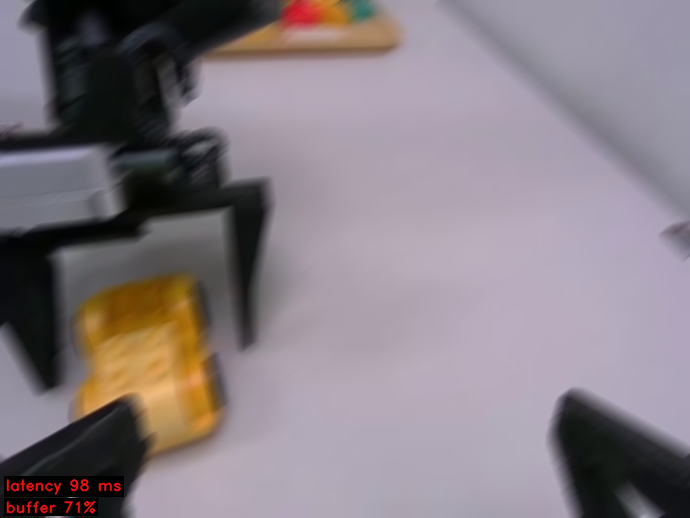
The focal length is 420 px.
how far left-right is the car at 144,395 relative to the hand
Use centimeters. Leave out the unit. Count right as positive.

-8.7

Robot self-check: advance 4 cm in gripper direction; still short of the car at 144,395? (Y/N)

Y.

